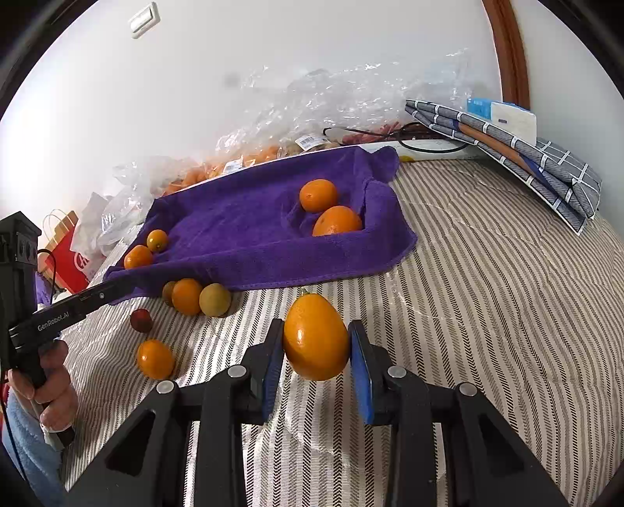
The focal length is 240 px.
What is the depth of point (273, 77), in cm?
37.6
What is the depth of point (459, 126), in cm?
23.8
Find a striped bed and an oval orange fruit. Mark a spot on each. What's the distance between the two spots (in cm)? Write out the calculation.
Striped bed: pixel (487, 304), depth ~ 13.2 cm
Oval orange fruit: pixel (315, 341), depth ~ 9.8 cm
Offset across the image ~ 11.7 cm
Depth offset = 13.2 - 9.8 = 3.4 cm
Distance = sqrt(offset across the image**2 + depth offset**2) = sqrt(11.7**2 + 3.4**2) = 12.2 cm
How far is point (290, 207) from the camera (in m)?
0.27
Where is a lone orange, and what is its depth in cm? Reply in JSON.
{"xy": [154, 358], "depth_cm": 13.8}
